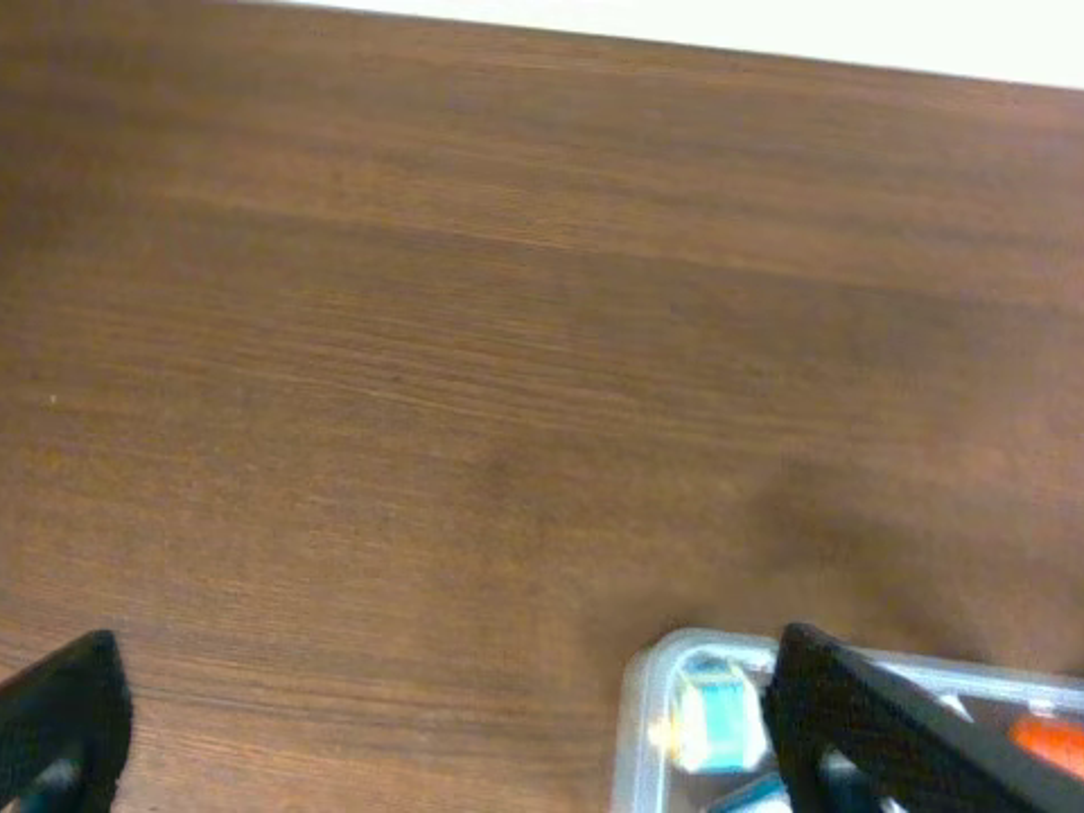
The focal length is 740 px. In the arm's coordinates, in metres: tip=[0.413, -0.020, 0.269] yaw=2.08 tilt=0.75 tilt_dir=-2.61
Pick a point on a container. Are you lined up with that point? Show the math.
Container: pixel (992, 696)
Going straight down, the gripper lands at: (462, 637)
Offset right in the image ≈ 0.256 m
Offset up in the image ≈ -0.026 m
Image right, in the arm's axes = (cos(yaw), sin(yaw)) = (cos(2.08), sin(2.08)) = (-0.487, 0.873)
Image up, in the arm's axes = (-sin(yaw), cos(yaw)) = (-0.873, -0.487)
Move = offset right · image right + offset up · image up = 0.256 · (-0.487, 0.873) + (-0.026) · (-0.873, -0.487) = (-0.102, 0.236) m
New position = tip + move = (0.413, -0.020) + (-0.102, 0.236) = (0.311, 0.216) m
Length of the move = √((-0.102)² + 0.236²) = 0.257 m
Lined up (within 0.02 m)? 0.257 ≥ 0.02, so no
